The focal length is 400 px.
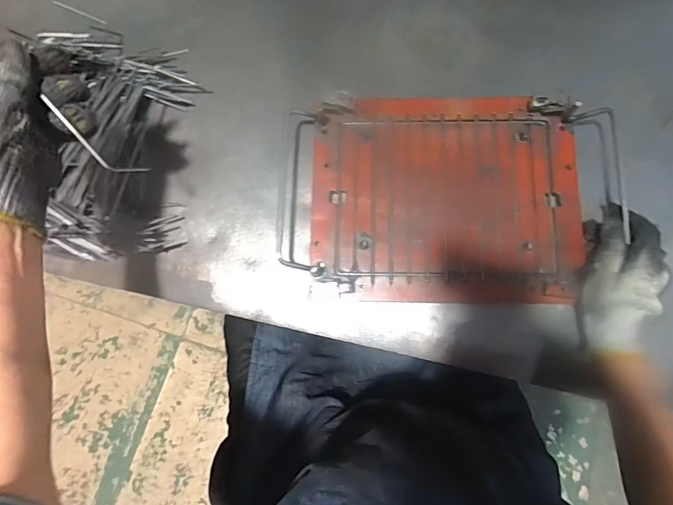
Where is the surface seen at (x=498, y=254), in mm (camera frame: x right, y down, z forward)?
(180, 2, 433)

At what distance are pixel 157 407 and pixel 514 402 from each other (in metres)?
0.976

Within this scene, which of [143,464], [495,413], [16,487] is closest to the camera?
[16,487]

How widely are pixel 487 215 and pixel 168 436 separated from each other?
1.070 m

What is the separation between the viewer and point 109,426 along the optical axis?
44.94 inches

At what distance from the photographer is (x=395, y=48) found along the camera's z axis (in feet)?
1.710

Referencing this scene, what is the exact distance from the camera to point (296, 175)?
489 mm

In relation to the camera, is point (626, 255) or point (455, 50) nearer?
point (626, 255)

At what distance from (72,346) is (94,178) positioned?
93.6cm

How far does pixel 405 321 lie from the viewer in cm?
44.2

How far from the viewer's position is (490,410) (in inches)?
19.79

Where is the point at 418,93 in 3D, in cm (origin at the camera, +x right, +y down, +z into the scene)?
(10.4, -20.0, 50.1)

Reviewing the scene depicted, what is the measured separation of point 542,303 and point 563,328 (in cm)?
3.3

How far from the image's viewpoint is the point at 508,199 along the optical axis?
0.443m

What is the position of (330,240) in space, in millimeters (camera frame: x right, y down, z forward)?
(-5, -14, 459)

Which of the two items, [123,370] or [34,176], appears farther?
[123,370]

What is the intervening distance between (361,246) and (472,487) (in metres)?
0.252

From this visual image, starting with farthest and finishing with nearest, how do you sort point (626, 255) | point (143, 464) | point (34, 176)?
point (143, 464), point (626, 255), point (34, 176)

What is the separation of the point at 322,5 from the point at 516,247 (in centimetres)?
40.1

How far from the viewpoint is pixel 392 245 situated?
449 millimetres

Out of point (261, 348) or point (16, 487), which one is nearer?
point (16, 487)

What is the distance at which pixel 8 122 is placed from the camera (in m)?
0.311

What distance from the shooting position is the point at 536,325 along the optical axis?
0.423 meters
